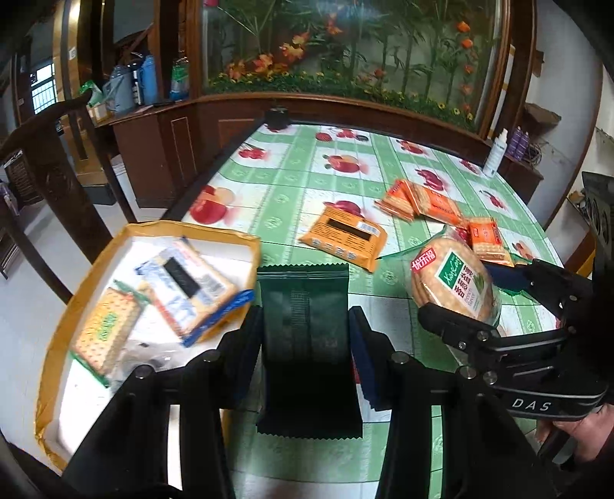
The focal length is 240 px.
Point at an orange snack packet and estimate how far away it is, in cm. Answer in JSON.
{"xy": [344, 234], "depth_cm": 28.3}
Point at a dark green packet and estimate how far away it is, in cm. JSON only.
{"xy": [310, 385], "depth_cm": 10.5}
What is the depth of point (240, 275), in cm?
24.3
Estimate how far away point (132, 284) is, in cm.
21.4
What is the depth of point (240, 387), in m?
0.073
